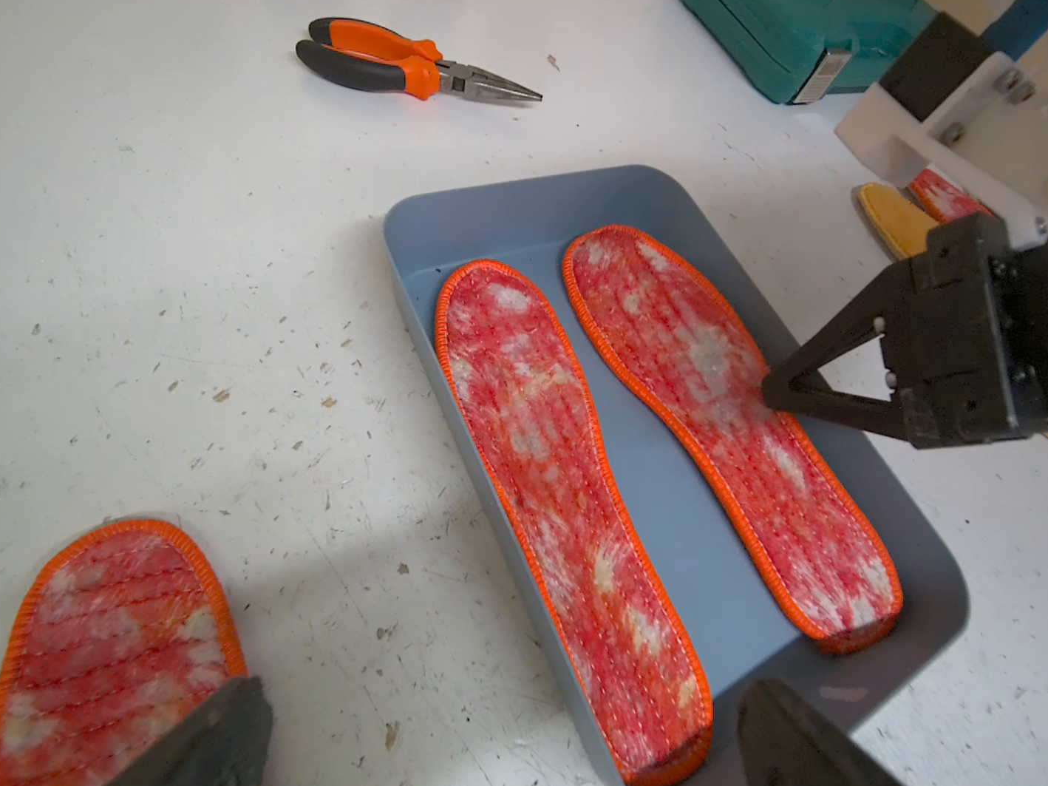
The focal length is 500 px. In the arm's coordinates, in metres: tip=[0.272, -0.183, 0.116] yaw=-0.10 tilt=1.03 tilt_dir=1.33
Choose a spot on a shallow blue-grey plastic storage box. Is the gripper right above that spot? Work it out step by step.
Shallow blue-grey plastic storage box: pixel (414, 233)
Where the gripper would land: (442, 719)
Gap right in the image ≈ -0.031 m
Gap up in the image ≈ 0.203 m
Image right, in the arm's axes = (cos(yaw), sin(yaw)) = (cos(-0.10), sin(-0.10)) = (0.995, -0.100)
Image up, in the arm's axes = (-sin(yaw), cos(yaw)) = (0.100, 0.995)
Move = gap right · image right + gap up · image up = -0.031 · (0.995, -0.100) + 0.203 · (0.100, 0.995) = (-0.011, 0.205) m
Goal = tip + move = (0.272, -0.183) + (-0.011, 0.205) = (0.261, 0.022) m
Length of the move = √((-0.011)² + 0.205²) = 0.205 m
Lined up (within 0.02 m)? 0.205 ≥ 0.02, so no
